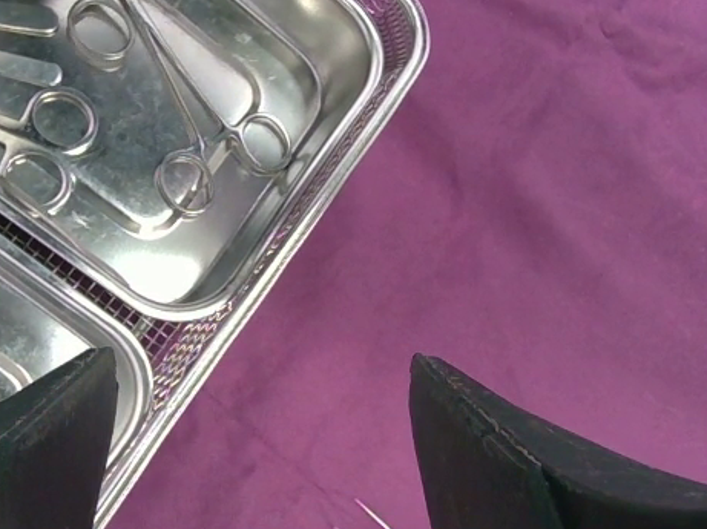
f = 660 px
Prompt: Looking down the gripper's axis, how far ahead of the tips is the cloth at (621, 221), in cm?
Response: 19.4 centimetres ahead.

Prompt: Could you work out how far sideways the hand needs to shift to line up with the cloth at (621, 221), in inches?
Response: Something like 8.2 inches right.

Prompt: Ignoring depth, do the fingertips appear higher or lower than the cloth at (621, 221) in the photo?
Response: The fingertips are lower in the photo.

